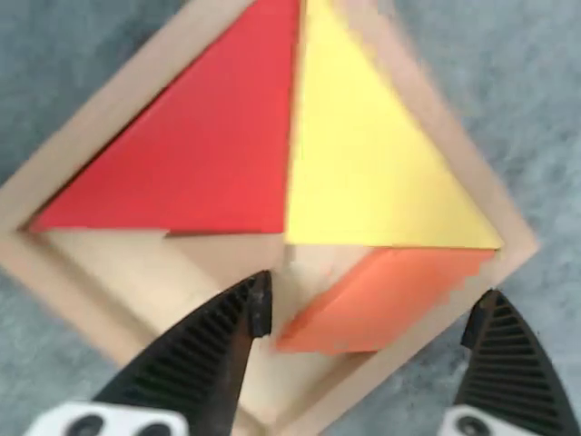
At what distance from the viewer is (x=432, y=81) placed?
0.400 feet

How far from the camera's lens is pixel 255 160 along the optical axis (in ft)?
0.37

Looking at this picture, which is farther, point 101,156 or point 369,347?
point 369,347

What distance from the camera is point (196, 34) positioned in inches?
4.06

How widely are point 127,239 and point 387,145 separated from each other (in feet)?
0.26

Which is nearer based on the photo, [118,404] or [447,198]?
[118,404]

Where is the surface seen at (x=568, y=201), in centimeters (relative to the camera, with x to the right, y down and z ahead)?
(9.1, -0.6, 13.9)

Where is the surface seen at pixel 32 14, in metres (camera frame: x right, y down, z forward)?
(-0.069, -0.053, 0.105)

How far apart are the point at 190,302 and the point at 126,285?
20 mm

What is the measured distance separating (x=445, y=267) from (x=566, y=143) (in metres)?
0.06

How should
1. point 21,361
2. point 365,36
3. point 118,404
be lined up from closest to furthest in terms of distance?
1. point 118,404
2. point 365,36
3. point 21,361

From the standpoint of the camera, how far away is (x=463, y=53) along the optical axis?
0.12 m

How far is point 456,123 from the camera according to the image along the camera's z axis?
0.12 m

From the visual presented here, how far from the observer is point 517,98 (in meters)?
0.13

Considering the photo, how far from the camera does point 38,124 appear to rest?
113mm

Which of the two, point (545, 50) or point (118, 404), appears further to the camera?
point (545, 50)

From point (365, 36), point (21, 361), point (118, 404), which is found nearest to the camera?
point (118, 404)

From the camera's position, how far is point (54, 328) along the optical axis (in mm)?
127

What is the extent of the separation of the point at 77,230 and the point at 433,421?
0.460 ft

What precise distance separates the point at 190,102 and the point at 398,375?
11.6 centimetres

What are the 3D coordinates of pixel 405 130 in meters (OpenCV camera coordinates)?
(0.030, -0.025, 0.116)

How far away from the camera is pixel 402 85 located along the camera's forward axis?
113mm

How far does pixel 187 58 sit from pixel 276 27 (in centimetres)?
2.4
